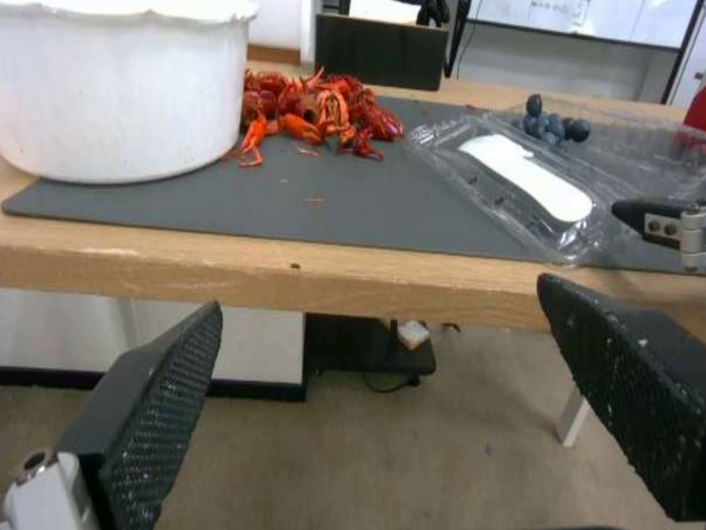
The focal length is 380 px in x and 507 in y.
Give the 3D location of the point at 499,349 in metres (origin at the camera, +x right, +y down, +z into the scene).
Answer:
(0.562, 0.242, 1.462)

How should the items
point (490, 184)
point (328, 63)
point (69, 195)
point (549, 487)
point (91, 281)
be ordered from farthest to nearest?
point (549, 487), point (328, 63), point (490, 184), point (69, 195), point (91, 281)

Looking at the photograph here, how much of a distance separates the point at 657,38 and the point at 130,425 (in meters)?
3.407

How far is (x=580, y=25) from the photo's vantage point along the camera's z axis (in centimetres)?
242.9

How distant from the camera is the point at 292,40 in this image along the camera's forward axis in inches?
29.04

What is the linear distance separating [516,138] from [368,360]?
0.951 meters

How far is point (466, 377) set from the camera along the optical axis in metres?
1.330

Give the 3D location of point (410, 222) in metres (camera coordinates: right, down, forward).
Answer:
(0.042, -0.023, 0.279)

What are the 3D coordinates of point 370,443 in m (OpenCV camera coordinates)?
(0.051, 0.389, 1.100)

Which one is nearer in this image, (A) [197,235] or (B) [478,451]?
(A) [197,235]

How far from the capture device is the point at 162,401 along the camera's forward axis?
8.0 centimetres

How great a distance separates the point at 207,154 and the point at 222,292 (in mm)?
121

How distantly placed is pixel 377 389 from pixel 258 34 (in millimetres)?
866

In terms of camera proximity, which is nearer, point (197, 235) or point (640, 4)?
point (197, 235)

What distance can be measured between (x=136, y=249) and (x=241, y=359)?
961mm

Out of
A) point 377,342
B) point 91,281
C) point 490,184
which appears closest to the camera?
point 91,281

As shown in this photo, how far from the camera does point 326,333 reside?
131.1 centimetres

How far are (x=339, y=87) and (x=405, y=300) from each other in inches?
12.22

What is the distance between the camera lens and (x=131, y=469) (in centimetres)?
6.9

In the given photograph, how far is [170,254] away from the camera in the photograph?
8.48 inches

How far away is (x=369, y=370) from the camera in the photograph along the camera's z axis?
1244mm

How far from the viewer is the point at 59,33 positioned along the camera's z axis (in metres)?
0.213
